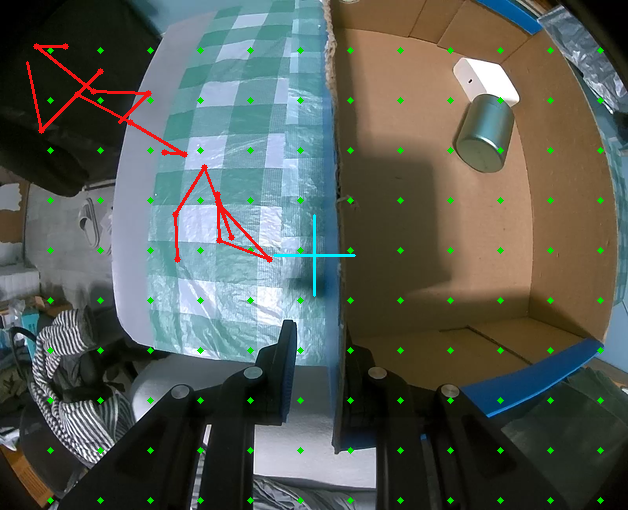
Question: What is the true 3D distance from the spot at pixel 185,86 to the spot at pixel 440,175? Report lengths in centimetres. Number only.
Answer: 23.9

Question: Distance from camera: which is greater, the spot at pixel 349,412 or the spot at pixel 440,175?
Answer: spot at pixel 440,175

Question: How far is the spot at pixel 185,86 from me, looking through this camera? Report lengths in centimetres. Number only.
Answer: 15.4

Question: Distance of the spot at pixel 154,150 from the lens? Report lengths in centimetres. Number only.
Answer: 15.9

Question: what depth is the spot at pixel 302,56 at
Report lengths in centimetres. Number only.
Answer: 15.1

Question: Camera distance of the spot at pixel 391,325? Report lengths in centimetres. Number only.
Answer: 16.9

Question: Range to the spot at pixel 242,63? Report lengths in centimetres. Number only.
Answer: 15.2

